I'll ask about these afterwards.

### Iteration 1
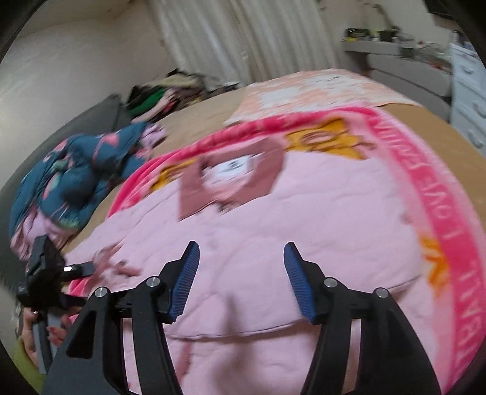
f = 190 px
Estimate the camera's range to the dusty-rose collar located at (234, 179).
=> 362mm

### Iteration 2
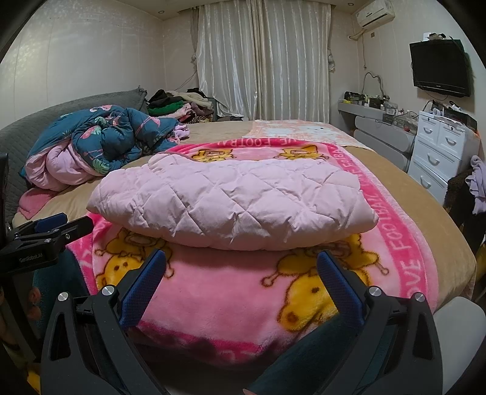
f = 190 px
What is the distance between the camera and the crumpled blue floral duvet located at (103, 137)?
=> 806mm
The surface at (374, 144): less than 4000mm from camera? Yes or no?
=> yes
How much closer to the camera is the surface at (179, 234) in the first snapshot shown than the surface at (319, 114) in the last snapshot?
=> 2341mm
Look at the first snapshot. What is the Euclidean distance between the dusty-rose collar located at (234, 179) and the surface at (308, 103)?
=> 482mm
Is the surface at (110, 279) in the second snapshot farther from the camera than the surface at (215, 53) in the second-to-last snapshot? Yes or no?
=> no
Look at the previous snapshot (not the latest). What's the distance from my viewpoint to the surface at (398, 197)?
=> 170mm
